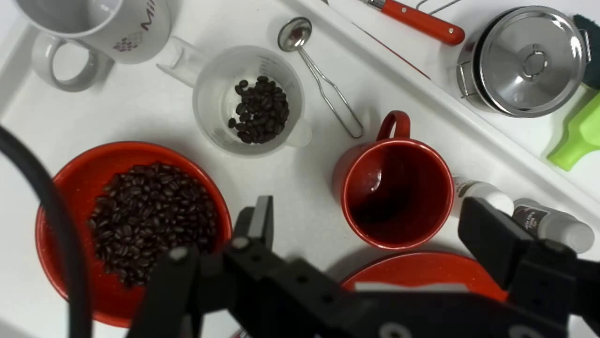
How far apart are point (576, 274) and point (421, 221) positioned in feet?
0.62

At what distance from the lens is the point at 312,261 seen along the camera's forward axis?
36.4cm

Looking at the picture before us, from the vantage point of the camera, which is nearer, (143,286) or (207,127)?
(207,127)

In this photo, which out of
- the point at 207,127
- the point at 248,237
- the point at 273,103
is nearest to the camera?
the point at 248,237

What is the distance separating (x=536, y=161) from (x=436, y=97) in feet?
0.39

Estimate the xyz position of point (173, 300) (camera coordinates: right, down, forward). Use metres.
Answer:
(-0.032, 0.034, 0.088)

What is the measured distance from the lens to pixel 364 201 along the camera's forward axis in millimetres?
351

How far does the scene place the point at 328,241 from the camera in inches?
14.28

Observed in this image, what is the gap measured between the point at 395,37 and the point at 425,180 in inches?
5.70

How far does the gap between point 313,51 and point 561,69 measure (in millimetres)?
226

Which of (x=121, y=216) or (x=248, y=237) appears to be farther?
(x=121, y=216)

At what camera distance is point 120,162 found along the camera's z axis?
12.20 inches

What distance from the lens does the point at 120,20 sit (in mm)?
242

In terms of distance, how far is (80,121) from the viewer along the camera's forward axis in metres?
0.33

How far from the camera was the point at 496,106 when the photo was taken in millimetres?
314

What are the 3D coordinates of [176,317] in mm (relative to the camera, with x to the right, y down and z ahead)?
(-29, 36, 83)

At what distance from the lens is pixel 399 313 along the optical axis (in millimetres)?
82
